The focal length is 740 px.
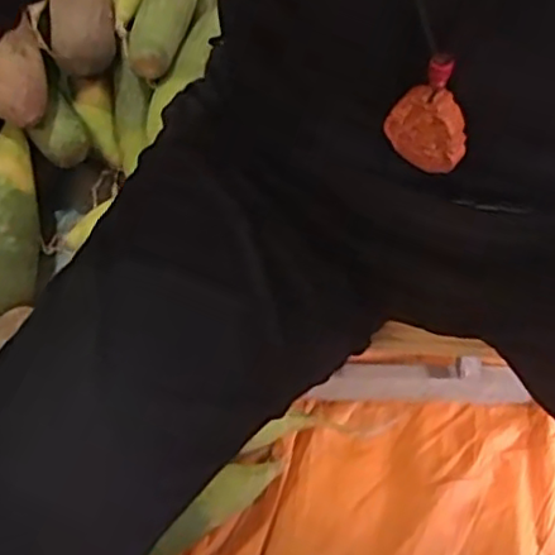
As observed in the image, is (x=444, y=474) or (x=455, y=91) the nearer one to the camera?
(x=455, y=91)

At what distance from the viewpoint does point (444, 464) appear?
2.269ft

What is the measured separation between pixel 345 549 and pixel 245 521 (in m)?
0.093

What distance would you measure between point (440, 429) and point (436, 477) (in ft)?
0.148

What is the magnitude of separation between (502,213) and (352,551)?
418 mm

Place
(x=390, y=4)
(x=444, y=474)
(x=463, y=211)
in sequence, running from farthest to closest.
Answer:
(x=444, y=474)
(x=463, y=211)
(x=390, y=4)

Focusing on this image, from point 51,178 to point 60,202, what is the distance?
0.029 meters

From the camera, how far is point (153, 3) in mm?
778

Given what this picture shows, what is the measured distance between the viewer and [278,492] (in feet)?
2.298

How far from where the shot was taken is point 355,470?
0.712 meters

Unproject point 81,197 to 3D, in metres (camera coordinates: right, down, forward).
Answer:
(-0.228, -0.094, 0.855)

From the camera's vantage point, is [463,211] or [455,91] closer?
[455,91]

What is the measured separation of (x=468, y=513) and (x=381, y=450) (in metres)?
0.094

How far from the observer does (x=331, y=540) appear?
68.1 centimetres

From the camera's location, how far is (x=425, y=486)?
0.685m

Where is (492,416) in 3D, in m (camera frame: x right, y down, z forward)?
(0.203, 0.130, 0.714)

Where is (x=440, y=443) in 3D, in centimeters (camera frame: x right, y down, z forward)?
(15.1, 15.2, 70.2)

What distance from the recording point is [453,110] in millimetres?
285

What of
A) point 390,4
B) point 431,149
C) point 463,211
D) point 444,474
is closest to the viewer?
point 390,4

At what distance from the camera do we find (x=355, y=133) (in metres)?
0.352

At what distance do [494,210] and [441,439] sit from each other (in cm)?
39.2

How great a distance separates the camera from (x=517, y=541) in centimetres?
66.1
